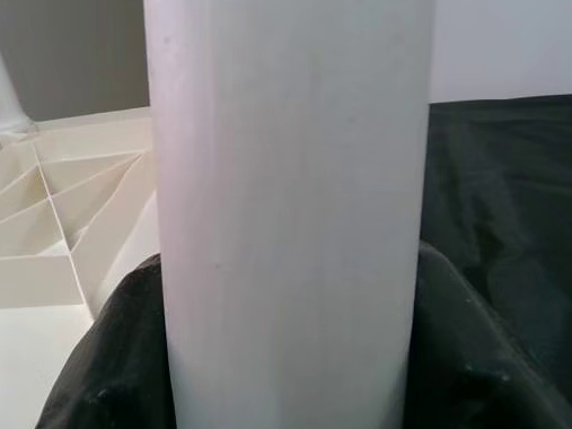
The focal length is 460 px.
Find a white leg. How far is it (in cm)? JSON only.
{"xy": [290, 59], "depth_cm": 5.2}
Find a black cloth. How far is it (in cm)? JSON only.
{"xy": [508, 211], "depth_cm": 27.5}
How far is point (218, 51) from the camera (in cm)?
5.4
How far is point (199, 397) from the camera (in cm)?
6.2
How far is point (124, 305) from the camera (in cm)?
6.8
